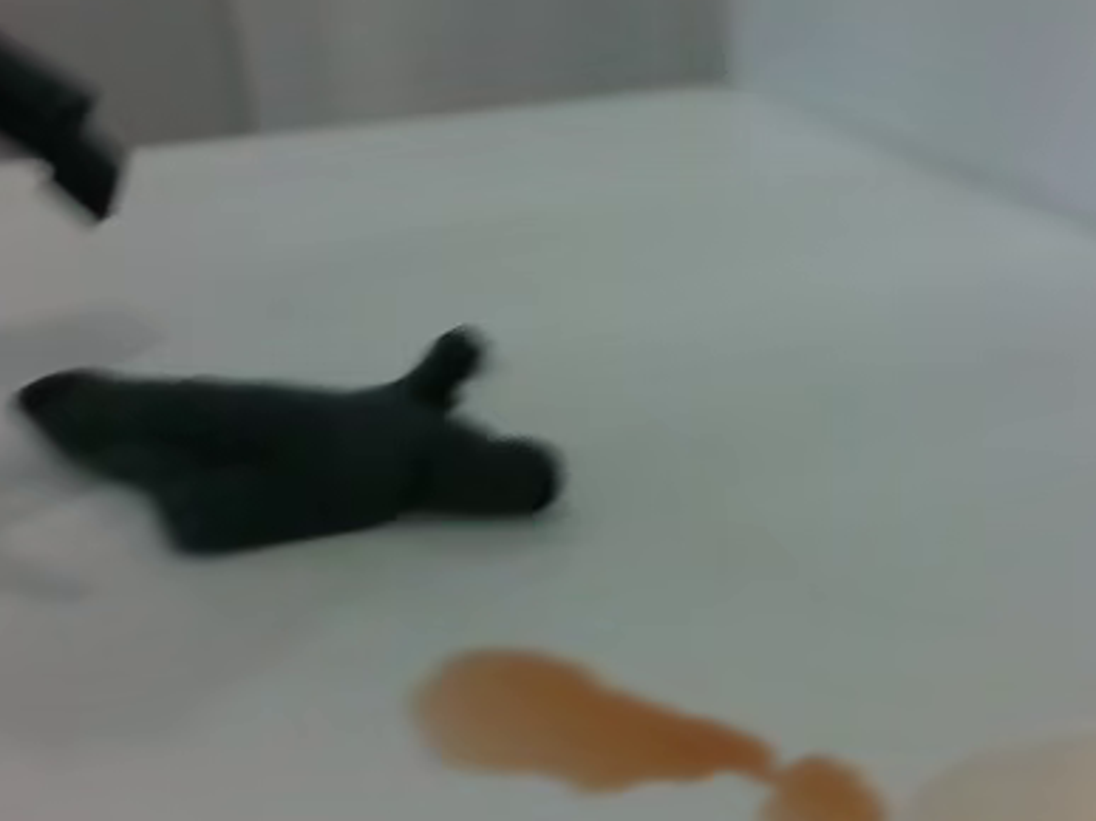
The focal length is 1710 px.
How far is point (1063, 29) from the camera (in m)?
0.767
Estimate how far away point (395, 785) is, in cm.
37.4
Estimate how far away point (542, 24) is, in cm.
135.5
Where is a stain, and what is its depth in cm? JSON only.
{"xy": [499, 712], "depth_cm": 40.1}
